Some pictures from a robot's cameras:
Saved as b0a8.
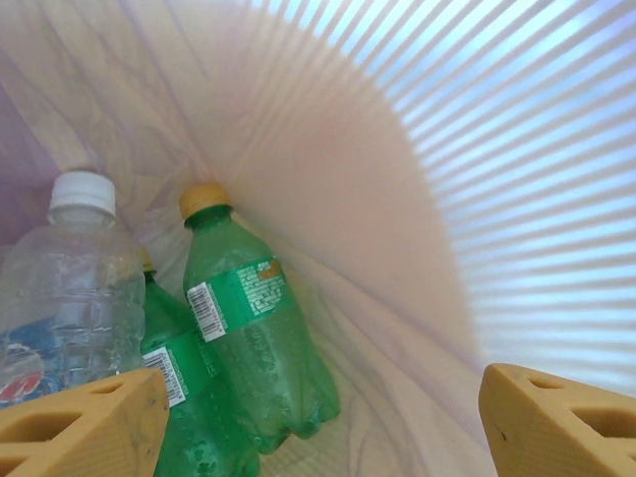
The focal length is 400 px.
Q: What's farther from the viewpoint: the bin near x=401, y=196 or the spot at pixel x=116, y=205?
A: spot at pixel x=116, y=205
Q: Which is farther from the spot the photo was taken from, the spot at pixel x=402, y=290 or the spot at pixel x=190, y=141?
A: spot at pixel x=190, y=141
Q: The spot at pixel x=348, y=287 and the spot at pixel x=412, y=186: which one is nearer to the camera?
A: spot at pixel x=412, y=186
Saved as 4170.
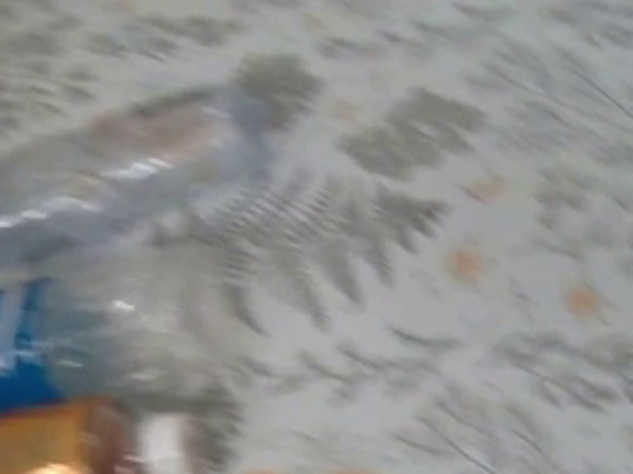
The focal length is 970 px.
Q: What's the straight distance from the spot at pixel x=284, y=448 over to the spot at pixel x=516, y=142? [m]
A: 0.191
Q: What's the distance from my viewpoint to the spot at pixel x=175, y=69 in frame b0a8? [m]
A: 0.159
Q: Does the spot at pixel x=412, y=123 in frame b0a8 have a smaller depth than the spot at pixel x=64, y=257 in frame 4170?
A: yep
